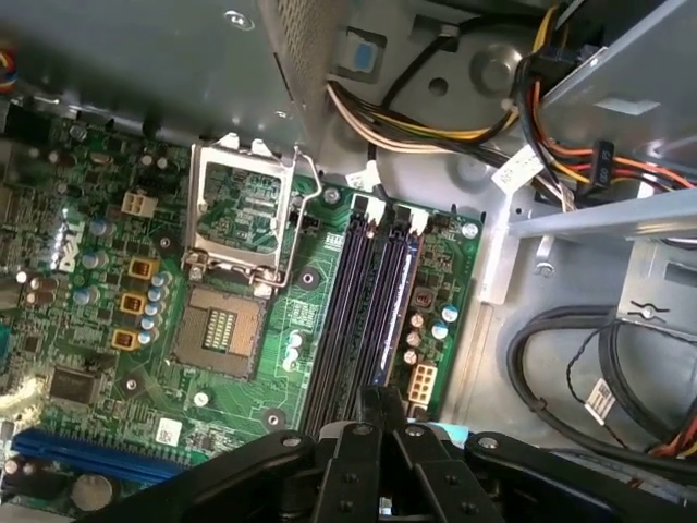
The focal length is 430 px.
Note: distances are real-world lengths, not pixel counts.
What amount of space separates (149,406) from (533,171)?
0.717ft

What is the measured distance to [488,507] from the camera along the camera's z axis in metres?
0.080

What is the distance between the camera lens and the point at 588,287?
9.11 inches

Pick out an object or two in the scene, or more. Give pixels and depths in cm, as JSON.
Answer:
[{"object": "green motherboard", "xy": [97, 326], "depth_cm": 21.8}, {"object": "ram", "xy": [400, 305], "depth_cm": 18.9}, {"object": "CPU socket", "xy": [223, 326], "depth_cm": 21.8}]

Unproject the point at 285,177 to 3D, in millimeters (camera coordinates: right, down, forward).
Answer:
(-28, -40, 192)

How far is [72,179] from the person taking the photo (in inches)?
8.48

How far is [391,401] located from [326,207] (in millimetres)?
110

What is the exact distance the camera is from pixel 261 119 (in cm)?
16.0

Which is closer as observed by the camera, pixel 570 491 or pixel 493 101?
pixel 570 491

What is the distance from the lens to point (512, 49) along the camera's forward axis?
8.89 inches

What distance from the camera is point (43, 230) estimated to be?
21.6 cm

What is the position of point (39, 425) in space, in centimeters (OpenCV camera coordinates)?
(-15.9, 8.2, 21.9)

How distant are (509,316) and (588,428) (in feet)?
0.239

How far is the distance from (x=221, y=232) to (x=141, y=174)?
0.050m

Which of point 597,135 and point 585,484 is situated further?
point 597,135

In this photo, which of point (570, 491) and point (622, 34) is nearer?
point (570, 491)

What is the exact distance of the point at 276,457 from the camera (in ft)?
0.320

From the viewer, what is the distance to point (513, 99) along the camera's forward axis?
0.598 ft
